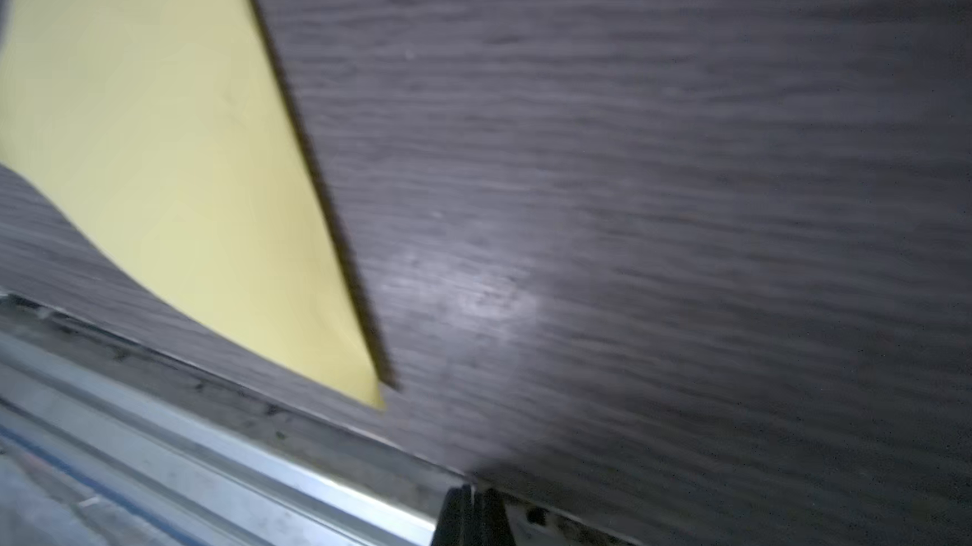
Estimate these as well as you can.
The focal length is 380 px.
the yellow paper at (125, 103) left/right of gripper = Left.
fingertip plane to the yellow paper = 4.3 cm.
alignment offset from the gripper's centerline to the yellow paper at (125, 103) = Left by 9.3 cm, up by 8.5 cm.
